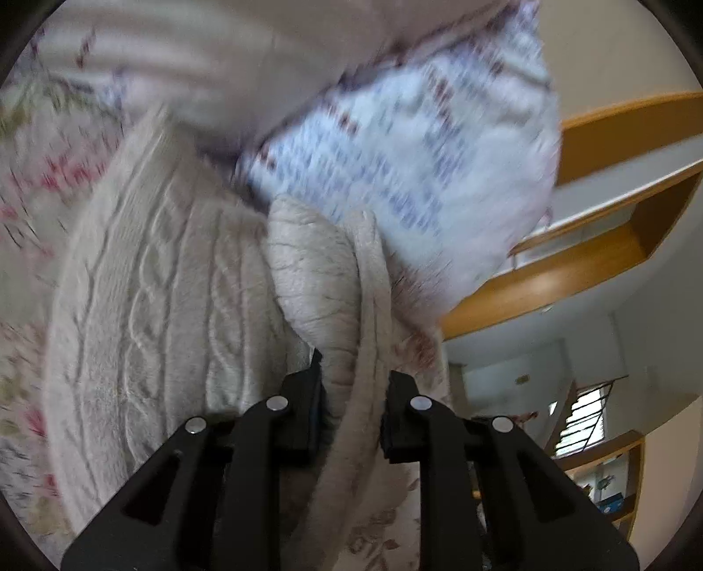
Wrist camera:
From the lens, the sweater located at (347, 285) is about 12.2cm away.
Out of the point at (385, 381) and the point at (422, 272), the one further from the camera is the point at (422, 272).
Measured from the camera, the closer of the point at (557, 234) and the point at (561, 288) is the point at (557, 234).
The camera sees the point at (521, 301) at a depth of 138.7cm.
The estimated depth of the point at (535, 359) from the camera is 358.0cm.
